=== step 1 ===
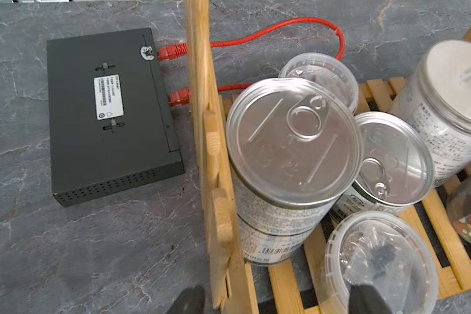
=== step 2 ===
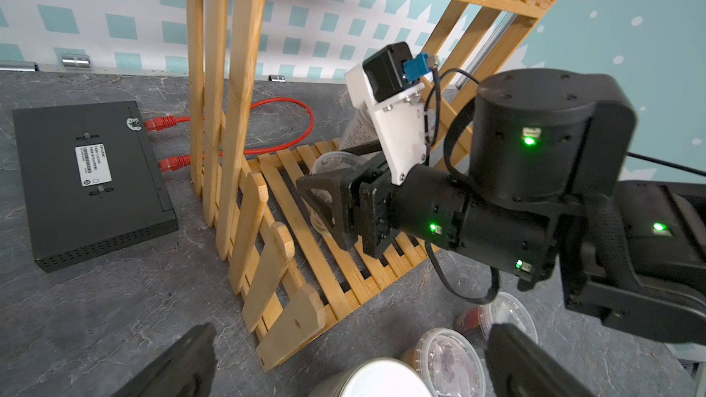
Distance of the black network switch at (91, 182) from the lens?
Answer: 26 cm.
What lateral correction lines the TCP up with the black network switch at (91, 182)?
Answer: Left: 24 cm.
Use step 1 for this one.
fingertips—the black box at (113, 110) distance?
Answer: 25 cm.
